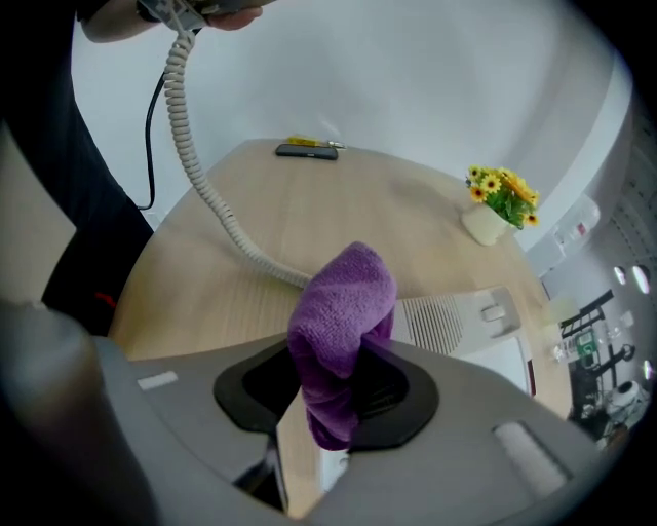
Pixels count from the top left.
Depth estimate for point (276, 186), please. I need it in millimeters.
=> 268 mm
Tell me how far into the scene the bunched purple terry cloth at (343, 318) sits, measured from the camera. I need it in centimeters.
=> 8.1 cm
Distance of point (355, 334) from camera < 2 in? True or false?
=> false
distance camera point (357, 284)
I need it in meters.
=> 0.095 m
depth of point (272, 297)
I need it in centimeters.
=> 15.0 cm
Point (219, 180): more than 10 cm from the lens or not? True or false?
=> true
